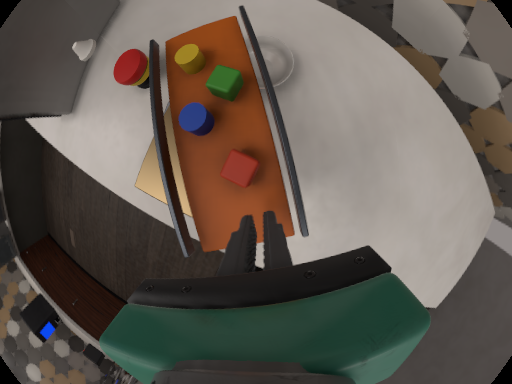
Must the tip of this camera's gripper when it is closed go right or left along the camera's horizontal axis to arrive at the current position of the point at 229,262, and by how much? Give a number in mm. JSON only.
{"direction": "left", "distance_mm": 19}

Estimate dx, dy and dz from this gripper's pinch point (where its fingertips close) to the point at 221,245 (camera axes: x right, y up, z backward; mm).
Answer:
(-51, -40, -55)

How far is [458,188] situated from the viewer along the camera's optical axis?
1.247ft

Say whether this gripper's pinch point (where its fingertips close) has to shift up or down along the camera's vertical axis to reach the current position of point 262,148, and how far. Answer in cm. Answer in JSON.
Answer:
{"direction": "up", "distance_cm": 8.6}

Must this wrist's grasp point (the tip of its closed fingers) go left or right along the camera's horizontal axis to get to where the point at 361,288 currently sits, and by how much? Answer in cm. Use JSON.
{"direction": "right", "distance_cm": 2.9}

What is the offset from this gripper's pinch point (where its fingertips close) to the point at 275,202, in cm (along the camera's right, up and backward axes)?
(2.0, 1.9, -4.3)

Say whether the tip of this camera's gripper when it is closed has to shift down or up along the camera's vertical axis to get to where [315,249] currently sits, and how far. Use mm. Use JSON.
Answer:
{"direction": "down", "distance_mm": 121}

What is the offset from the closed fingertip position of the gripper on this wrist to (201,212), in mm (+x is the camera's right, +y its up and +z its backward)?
(-77, 5, -52)

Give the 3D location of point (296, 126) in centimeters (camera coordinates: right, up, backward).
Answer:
(8.7, 14.1, -37.0)

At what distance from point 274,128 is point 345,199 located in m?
0.24

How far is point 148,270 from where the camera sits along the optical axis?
171.1cm

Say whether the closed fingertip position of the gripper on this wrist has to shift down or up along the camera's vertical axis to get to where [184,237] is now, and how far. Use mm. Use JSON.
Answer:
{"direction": "down", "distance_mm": 26}

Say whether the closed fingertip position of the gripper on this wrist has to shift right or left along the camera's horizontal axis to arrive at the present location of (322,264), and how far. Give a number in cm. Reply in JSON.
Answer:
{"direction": "right", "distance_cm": 2.2}

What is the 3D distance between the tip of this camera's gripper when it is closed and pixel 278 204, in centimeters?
5.2

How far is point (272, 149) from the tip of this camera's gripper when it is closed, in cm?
9.3

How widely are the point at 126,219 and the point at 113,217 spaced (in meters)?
0.21

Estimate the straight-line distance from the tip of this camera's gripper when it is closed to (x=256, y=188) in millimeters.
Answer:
56

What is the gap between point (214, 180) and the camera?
229 mm

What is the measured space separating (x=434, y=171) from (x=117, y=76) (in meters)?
0.88

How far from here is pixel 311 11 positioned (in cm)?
27.9
